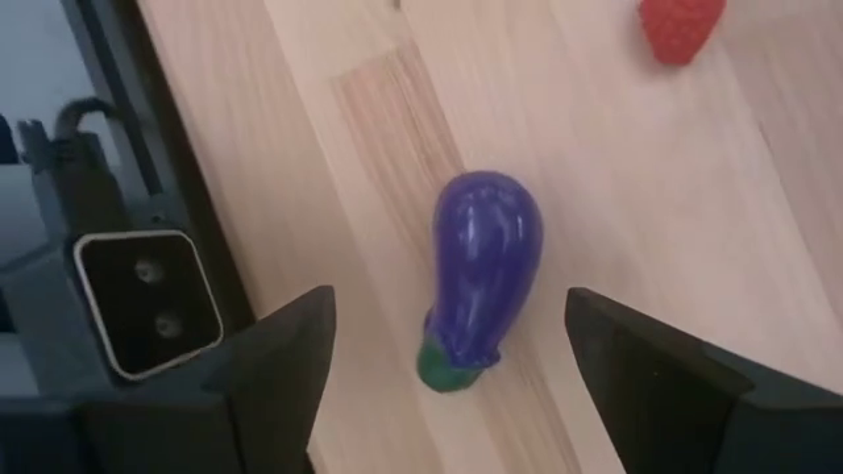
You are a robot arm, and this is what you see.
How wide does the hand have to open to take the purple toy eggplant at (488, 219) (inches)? 1.1in
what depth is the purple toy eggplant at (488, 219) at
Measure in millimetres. 128mm
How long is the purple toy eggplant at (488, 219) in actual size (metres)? 0.069m
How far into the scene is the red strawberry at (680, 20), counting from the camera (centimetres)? 12.9cm
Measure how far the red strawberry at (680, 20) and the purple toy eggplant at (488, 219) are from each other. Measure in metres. 0.084m
